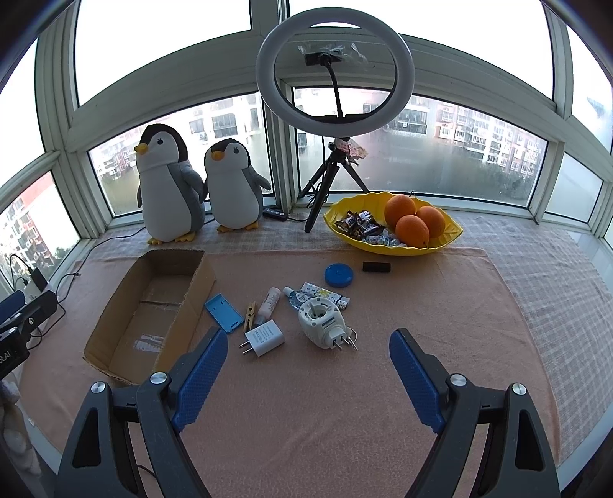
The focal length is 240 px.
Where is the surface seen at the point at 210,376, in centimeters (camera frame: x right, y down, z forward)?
(-4.2, 4.8, 8.9)

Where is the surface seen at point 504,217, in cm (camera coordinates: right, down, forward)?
(65.0, -16.2, 56.8)

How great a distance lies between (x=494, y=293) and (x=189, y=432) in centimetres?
56.4

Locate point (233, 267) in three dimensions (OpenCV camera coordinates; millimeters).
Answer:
(-145, 2, 452)

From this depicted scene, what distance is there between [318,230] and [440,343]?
0.35 meters

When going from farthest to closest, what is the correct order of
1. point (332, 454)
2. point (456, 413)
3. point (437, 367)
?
point (332, 454), point (437, 367), point (456, 413)

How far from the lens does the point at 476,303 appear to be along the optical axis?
349 millimetres

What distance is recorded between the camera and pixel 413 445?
0.671ft

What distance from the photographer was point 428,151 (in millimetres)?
518

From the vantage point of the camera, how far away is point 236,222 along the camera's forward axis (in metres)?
0.53

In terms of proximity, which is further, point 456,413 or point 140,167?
point 140,167

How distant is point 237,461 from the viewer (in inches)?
8.01

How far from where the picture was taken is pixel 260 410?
25.6 centimetres

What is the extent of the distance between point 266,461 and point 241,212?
0.48 metres

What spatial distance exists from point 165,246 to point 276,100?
435 millimetres

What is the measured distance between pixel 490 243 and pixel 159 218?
0.83 m

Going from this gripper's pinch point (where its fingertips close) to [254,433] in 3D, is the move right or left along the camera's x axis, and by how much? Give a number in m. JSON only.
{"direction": "left", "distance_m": 0.066}

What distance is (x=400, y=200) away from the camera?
0.48 meters

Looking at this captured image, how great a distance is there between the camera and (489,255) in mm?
440

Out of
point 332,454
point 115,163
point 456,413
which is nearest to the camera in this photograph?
point 456,413

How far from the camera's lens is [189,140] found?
0.49 meters

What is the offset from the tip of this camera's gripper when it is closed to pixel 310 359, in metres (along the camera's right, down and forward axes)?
(0.004, 0.092, 0.180)

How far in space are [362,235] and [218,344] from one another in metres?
0.41

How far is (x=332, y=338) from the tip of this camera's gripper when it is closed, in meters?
0.18

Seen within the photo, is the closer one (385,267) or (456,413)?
(456,413)

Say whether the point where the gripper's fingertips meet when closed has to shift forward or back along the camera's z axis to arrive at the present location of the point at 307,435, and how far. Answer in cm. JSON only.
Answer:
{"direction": "forward", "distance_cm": 10.2}

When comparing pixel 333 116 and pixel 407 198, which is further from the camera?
pixel 407 198
